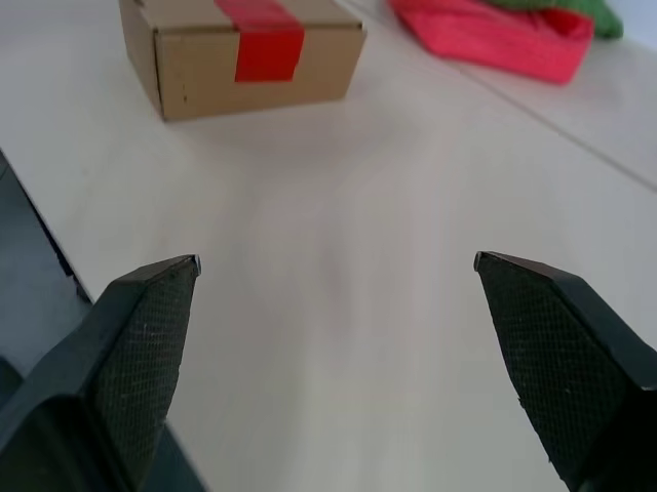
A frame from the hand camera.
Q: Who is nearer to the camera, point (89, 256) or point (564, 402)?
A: point (564, 402)
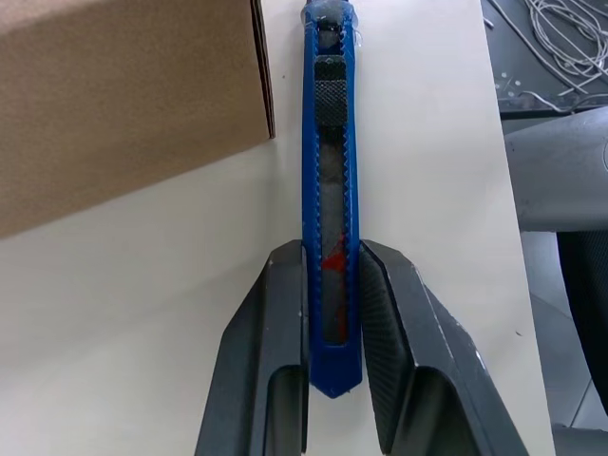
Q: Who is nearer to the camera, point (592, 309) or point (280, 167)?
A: point (280, 167)
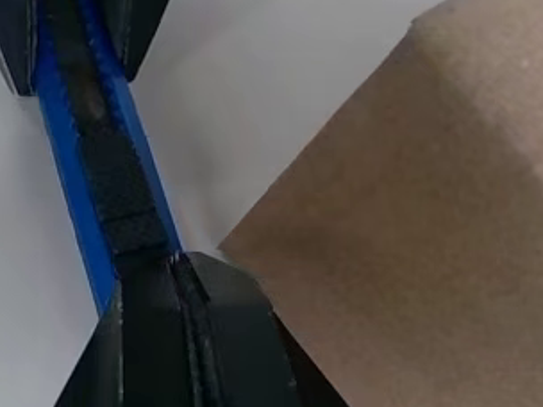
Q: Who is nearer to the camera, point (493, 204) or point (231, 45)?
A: point (493, 204)
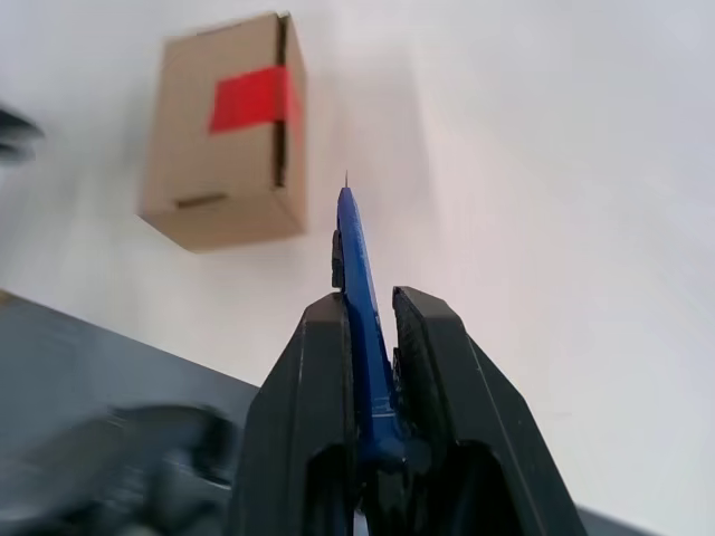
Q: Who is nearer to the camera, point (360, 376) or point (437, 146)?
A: point (360, 376)
